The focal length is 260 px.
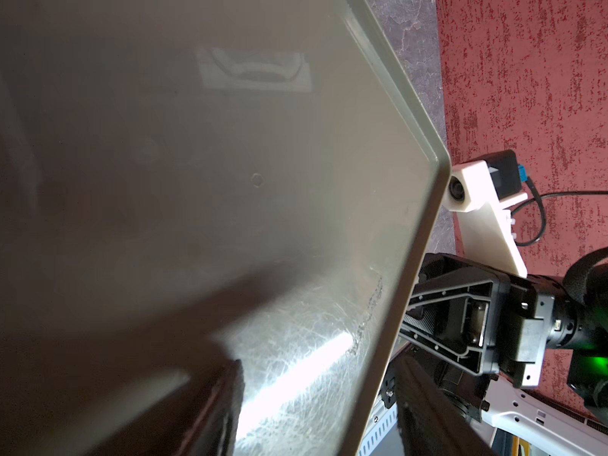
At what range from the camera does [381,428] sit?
1.585ft

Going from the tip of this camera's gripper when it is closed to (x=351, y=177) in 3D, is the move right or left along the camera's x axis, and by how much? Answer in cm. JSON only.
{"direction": "right", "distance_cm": 1.8}

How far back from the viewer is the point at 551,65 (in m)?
0.463

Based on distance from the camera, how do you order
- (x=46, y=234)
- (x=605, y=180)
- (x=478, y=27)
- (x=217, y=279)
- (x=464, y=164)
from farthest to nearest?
(x=478, y=27)
(x=605, y=180)
(x=464, y=164)
(x=217, y=279)
(x=46, y=234)

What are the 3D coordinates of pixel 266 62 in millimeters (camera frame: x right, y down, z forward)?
(-14, -58, 97)

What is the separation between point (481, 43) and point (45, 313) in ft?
2.526

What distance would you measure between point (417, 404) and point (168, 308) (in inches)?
3.16

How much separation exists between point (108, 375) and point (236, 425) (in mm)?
44

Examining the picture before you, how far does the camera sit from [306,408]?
4.50 inches

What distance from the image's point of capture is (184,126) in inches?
3.21

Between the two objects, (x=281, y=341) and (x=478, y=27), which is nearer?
(x=281, y=341)

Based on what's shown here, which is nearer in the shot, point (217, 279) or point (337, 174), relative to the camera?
point (217, 279)

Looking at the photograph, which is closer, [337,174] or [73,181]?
[73,181]

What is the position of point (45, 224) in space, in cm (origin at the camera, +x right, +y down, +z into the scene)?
(-6.1, -0.1, 6.5)

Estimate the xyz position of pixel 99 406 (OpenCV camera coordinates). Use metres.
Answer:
(-0.053, 0.043, 0.070)

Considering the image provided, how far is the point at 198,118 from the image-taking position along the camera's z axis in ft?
0.275

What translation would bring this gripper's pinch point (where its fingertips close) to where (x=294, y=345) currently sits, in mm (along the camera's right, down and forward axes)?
(-10, -3, 15)

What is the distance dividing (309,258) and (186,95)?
2.83 inches

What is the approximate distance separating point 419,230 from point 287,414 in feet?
0.395

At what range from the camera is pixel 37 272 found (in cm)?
6.4

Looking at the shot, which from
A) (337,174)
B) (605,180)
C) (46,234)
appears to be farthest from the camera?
(605,180)

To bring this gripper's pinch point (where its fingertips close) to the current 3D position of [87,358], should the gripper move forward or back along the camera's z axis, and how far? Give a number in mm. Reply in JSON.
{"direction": "back", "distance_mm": 26}

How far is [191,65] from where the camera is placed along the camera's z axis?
0.269 feet

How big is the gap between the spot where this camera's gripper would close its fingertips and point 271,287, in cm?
3.4

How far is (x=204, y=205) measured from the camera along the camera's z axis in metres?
0.086

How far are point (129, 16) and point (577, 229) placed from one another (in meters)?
0.740

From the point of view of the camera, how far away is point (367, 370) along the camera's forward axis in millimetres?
139
